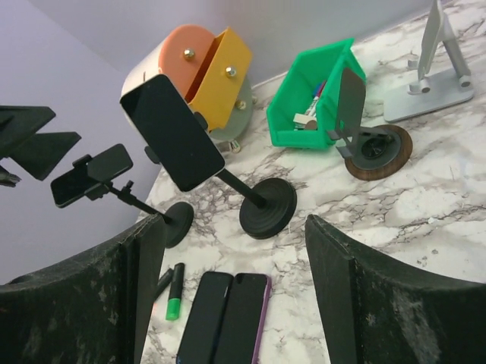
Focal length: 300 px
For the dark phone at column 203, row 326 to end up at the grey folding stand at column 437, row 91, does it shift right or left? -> right
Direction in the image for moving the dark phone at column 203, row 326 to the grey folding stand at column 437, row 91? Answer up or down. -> up
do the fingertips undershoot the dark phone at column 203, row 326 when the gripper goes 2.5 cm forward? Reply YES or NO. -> YES
